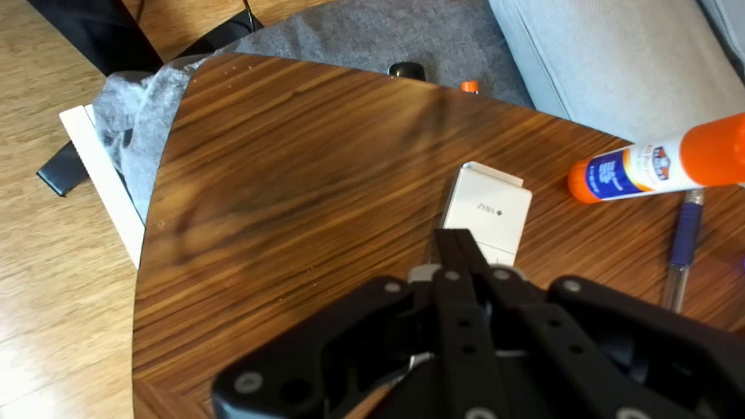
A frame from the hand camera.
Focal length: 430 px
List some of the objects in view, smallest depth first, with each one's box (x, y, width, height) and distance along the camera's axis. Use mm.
- orange glue stick: [568, 113, 177, 90]; 170 mm
- white rectangular box: [443, 162, 89, 103]; 235 mm
- blue pen: [662, 189, 41, 124]; 262 mm
- gray fabric: [490, 0, 255, 142]; 622 mm
- gray couch: [94, 0, 651, 220]; 622 mm
- gray fabric: [93, 0, 438, 219]; 760 mm
- white flat strip: [59, 105, 85, 163]; 761 mm

